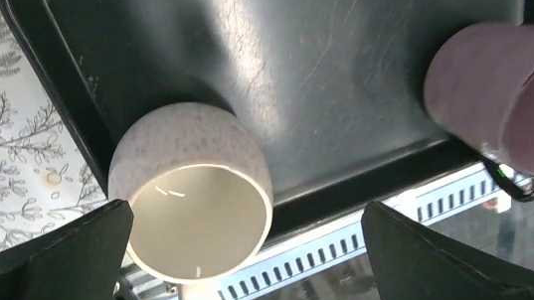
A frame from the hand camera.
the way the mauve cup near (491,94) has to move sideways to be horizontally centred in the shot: left.
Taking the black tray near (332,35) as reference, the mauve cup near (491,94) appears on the right side in the photo.
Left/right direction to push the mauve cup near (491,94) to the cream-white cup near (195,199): left.
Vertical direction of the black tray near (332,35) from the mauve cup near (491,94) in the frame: up
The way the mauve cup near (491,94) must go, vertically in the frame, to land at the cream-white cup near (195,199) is down.
